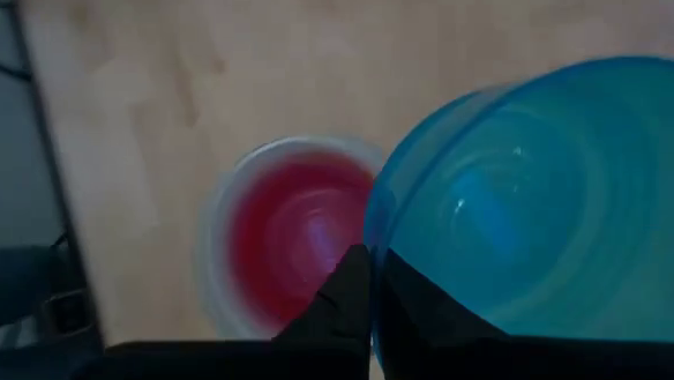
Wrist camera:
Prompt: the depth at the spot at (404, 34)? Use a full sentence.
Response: The range from the camera to the spot at (404, 34) is 0.329 m.

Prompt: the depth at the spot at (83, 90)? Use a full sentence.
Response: The range from the camera to the spot at (83, 90) is 0.441 m.

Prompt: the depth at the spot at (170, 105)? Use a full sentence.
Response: The range from the camera to the spot at (170, 105) is 0.399 m.

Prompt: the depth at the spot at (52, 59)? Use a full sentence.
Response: The range from the camera to the spot at (52, 59) is 0.461 m.

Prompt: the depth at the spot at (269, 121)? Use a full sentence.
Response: The range from the camera to the spot at (269, 121) is 0.363 m.

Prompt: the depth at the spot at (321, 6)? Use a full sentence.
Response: The range from the camera to the spot at (321, 6) is 0.353 m.

